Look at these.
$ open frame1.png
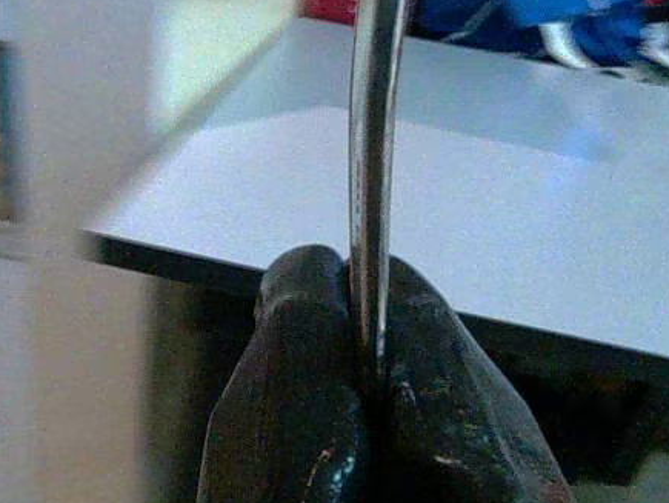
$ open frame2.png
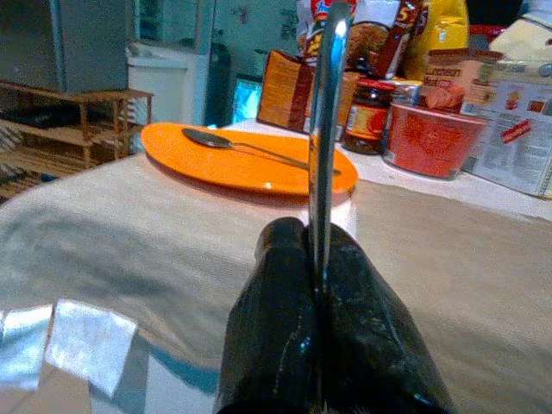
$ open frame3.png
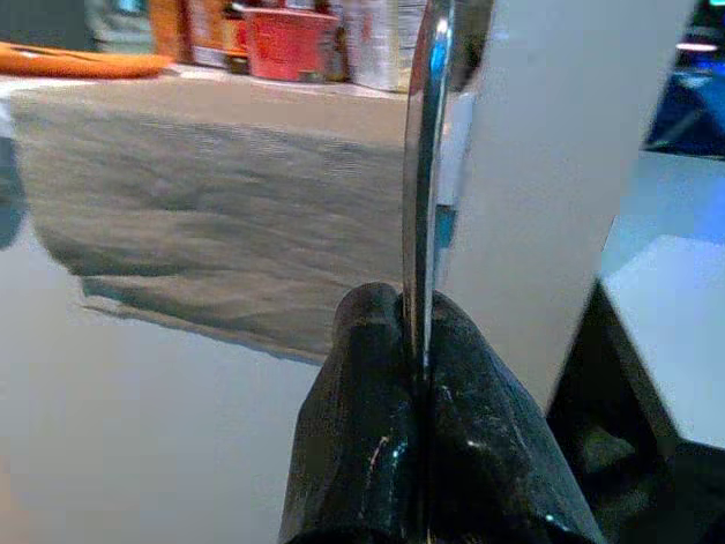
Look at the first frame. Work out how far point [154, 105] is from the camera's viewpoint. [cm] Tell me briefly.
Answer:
The depth of point [154, 105] is 36.5 centimetres.
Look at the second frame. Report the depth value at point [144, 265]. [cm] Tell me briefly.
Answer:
Point [144, 265] sits 23.1 centimetres from the camera.
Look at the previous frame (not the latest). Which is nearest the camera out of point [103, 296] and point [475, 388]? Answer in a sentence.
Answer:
For point [103, 296] versus point [475, 388], closer to the camera is point [475, 388].
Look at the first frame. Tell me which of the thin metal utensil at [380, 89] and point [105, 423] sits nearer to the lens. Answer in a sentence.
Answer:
Of the thin metal utensil at [380, 89] and point [105, 423], the one in front from the camera's view is the thin metal utensil at [380, 89].
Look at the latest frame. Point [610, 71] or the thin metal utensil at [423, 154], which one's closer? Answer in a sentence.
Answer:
Of the two, the thin metal utensil at [423, 154] and point [610, 71], the one nearest the camera is the thin metal utensil at [423, 154].
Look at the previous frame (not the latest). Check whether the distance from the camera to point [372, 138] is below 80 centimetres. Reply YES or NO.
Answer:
YES.
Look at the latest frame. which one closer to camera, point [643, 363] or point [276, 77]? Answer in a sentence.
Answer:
Comparing point [643, 363] with point [276, 77], the nearer to the camera is point [643, 363].
